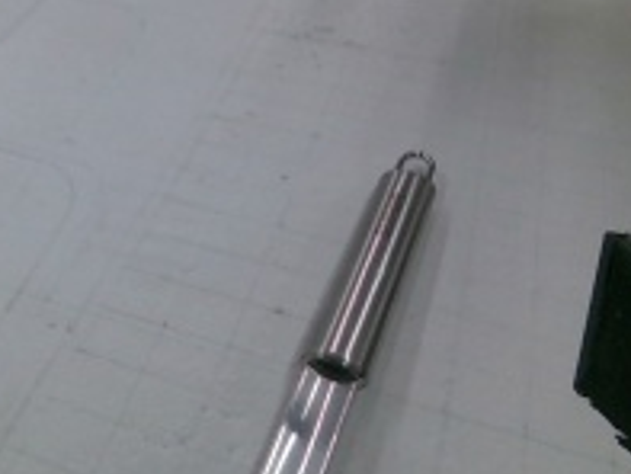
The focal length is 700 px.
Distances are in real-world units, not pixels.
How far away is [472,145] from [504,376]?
11.8 centimetres

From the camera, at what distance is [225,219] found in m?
0.28

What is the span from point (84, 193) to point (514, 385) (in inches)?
6.88

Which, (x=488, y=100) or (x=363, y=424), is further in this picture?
(x=488, y=100)

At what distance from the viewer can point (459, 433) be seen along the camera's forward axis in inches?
8.98

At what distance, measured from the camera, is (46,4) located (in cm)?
37.8

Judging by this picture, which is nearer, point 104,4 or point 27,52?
point 27,52

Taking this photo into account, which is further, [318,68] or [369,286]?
[318,68]

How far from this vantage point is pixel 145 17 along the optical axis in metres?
0.38

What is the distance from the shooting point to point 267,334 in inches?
9.57

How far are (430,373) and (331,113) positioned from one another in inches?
5.47

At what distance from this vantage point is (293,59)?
36.0 centimetres

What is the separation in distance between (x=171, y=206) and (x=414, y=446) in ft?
0.42

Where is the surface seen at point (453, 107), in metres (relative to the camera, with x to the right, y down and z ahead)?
(0.062, -0.061, 0.343)

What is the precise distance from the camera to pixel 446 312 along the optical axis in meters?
0.26

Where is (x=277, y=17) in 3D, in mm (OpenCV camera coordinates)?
(-22, -122, 387)

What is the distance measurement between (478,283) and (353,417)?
0.08m

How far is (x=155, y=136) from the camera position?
30.8 cm

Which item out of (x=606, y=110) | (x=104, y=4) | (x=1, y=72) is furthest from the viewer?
(x=104, y=4)

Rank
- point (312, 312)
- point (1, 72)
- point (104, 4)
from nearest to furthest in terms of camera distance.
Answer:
point (312, 312), point (1, 72), point (104, 4)

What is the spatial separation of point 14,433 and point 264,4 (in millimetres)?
279

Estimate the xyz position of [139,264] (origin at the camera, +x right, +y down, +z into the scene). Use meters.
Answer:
(-0.067, 0.010, 0.257)

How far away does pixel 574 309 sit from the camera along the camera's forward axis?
26.8 centimetres
